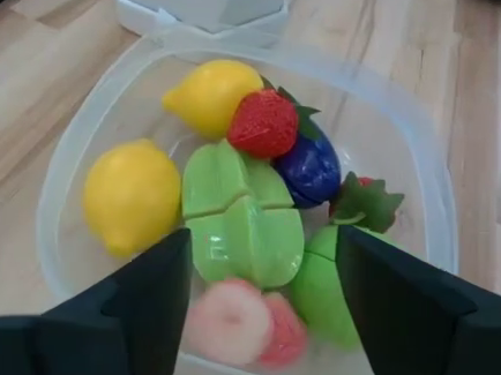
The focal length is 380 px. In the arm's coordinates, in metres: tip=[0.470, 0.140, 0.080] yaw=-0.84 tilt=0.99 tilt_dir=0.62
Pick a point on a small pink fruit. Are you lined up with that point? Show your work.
Small pink fruit: pixel (230, 325)
Spot straight below the gripper: (239, 283)
Error right in the picture ~ -0.003 m
Error up in the picture ~ -0.016 m
Picture right, in the arm's axes = (cos(yaw), sin(yaw)) = (cos(-0.84), sin(-0.84)) = (0.667, -0.745)
Picture up, in the arm's axes = (-sin(yaw), cos(yaw)) = (0.745, 0.667)
Move = error right * picture right + error up * picture up = -0.003 * (0.667, -0.745) + (-0.016) * (0.745, 0.667) = (-0.014, -0.008) m
Goal = tip + move = (0.470, 0.140) + (-0.014, -0.008) = (0.456, 0.132) m
Length of the move = sqrt((-0.014)**2 + (-0.008)**2) = 0.016 m
Lined up (within 0.02 m)? 0.016 < 0.02, so yes
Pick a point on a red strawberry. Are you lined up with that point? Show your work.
Red strawberry: pixel (263, 128)
Spot straight below the gripper: (239, 283)
Error right in the picture ~ 0.008 m
Error up in the picture ~ 0.063 m
Picture right, in the arm's axes = (cos(yaw), sin(yaw)) = (cos(-0.84), sin(-0.84)) = (0.667, -0.745)
Picture up, in the arm's axes = (-sin(yaw), cos(yaw)) = (0.745, 0.667)
Move = error right * picture right + error up * picture up = 0.008 * (0.667, -0.745) + 0.063 * (0.745, 0.667) = (0.052, 0.036) m
Goal = tip + move = (0.470, 0.140) + (0.052, 0.036) = (0.522, 0.176) m
Length of the move = sqrt(0.052**2 + 0.036**2) = 0.063 m
Lined up (within 0.02 m)? 0.063 >= 0.02, so no
